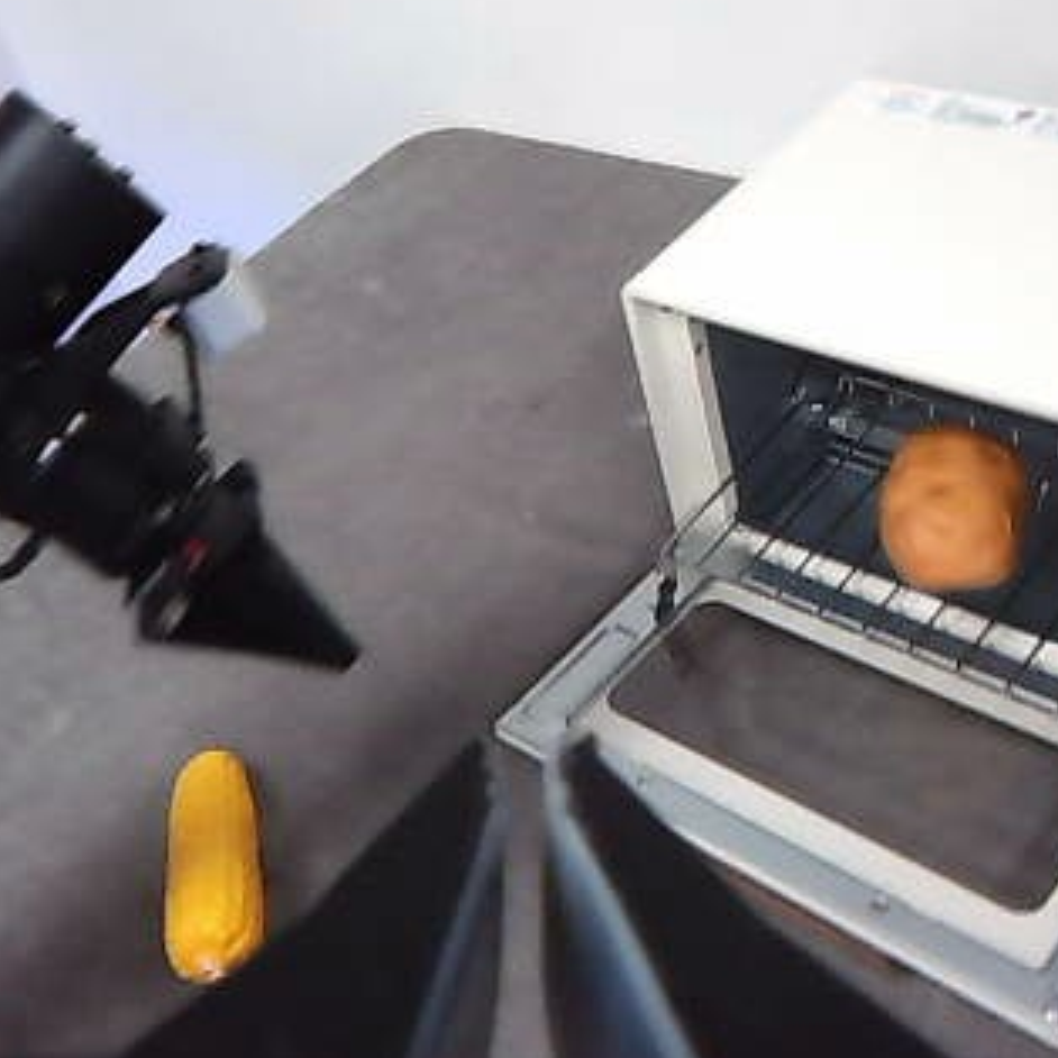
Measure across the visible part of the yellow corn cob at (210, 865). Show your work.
True size ≈ 4.0 cm
Endpoints: (170, 865), (257, 865)
Size in the image = 257 - 170 = 87 px
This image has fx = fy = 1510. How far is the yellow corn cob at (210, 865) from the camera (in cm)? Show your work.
Distance from the camera = focal length · true size / size in the image = 1510 · 4.0 / 87 = 69.4 cm
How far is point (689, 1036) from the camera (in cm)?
8.3
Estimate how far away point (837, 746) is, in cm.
73.1
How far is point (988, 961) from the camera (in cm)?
61.7
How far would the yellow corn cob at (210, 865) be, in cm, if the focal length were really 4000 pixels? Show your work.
Distance from the camera = focal length · true size / size in the image = 4000 · 4.0 / 87 = 183.9 cm
